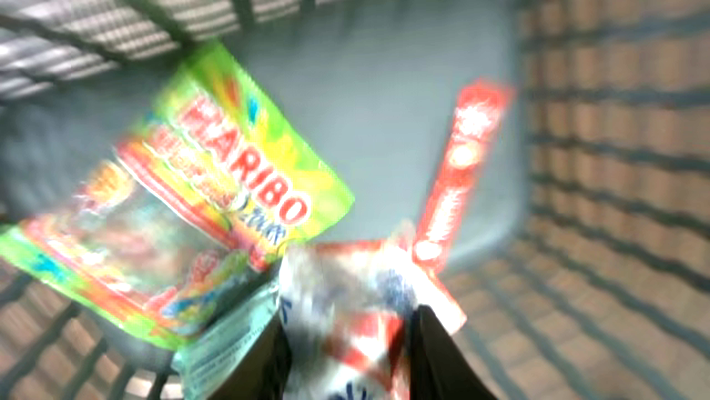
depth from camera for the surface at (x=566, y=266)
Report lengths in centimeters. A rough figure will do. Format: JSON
{"answer_cm": 26}
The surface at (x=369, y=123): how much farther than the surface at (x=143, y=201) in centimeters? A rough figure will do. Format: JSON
{"answer_cm": 4}
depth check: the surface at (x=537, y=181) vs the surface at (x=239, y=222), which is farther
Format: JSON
{"answer": "surface at (x=537, y=181)"}
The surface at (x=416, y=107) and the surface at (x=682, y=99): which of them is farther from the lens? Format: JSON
{"answer": "surface at (x=416, y=107)"}
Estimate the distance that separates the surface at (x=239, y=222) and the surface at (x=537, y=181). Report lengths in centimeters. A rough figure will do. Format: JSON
{"answer_cm": 23}
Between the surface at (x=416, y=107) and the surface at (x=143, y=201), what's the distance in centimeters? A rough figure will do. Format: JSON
{"answer_cm": 18}
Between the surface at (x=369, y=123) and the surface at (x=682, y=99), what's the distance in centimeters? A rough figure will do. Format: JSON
{"answer_cm": 17}
